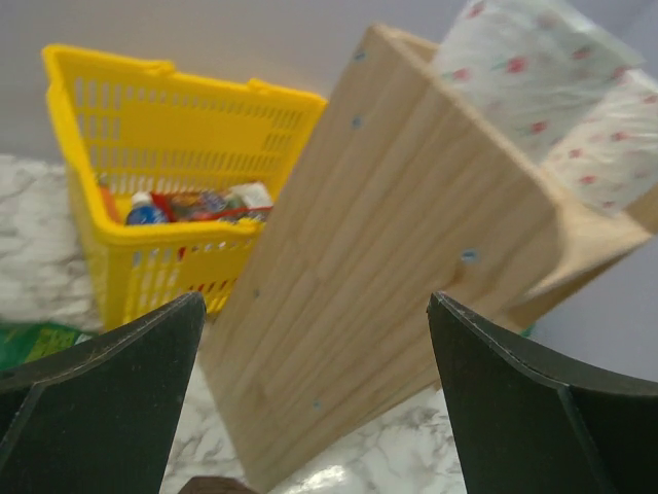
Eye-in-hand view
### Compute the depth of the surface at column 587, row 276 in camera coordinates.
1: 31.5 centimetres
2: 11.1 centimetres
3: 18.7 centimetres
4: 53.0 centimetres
4

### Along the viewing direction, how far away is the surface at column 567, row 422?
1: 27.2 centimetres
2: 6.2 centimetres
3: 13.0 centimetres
2

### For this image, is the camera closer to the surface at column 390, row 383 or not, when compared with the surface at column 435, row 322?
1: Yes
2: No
2

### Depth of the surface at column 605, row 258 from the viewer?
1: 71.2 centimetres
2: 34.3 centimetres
2

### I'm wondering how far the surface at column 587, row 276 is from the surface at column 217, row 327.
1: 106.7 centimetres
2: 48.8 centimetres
2

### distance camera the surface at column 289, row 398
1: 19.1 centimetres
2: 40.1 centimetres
2

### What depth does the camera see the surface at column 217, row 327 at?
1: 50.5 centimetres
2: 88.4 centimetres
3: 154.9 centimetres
1

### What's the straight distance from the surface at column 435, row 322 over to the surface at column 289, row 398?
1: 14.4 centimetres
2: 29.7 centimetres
2

